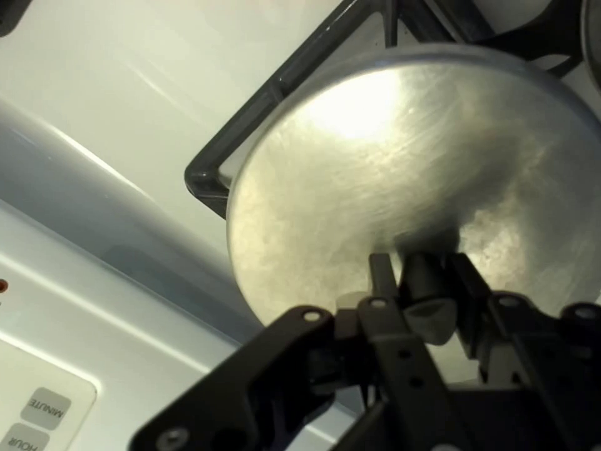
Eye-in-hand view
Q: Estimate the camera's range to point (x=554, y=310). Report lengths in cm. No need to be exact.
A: 17 centimetres
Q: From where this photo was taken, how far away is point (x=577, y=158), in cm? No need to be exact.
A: 14 centimetres
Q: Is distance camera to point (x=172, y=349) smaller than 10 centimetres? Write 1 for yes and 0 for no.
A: 0
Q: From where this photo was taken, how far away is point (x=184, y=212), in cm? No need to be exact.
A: 40 centimetres
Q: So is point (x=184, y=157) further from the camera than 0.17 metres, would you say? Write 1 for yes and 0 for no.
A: 1
